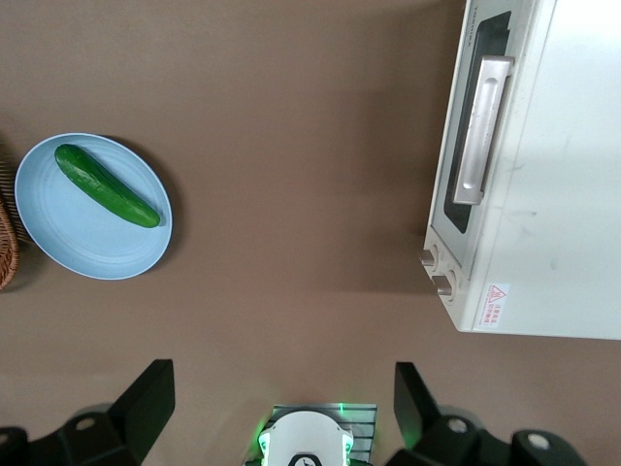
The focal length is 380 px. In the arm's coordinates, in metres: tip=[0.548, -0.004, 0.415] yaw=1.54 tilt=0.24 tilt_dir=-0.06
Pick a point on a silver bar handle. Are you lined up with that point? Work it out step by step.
Silver bar handle: pixel (482, 129)
Going straight down, the gripper lands at: (310, 165)
Error right in the image ≈ 0.164 m
Error up in the image ≈ 0.066 m
Image right, in the arm's axes = (cos(yaw), sin(yaw)) = (cos(1.54), sin(1.54)) = (0.031, 1.000)
Image up, in the arm's axes = (-sin(yaw), cos(yaw)) = (-1.000, 0.031)
Move = error right × image right + error up × image up = 0.164 × (0.031, 1.000) + 0.066 × (-1.000, 0.031) = (-0.061, 0.166) m
Target = tip + move = (0.548, -0.004) + (-0.061, 0.166) = (0.487, 0.162) m
Length of the move = √((-0.061)² + 0.166²) = 0.177 m
Lined up (within 0.02 m)? 0.177 ≥ 0.02, so no
